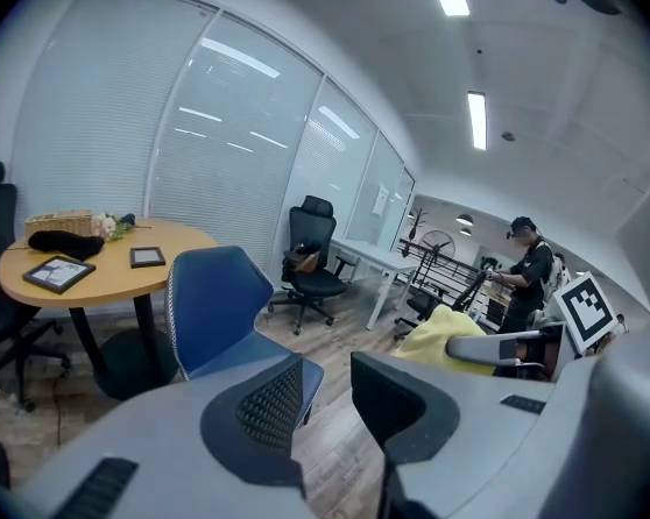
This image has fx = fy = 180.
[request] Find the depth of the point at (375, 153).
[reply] 7.4 feet
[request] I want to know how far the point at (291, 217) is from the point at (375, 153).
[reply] 5.4 feet
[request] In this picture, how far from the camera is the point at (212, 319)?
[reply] 1.6 feet
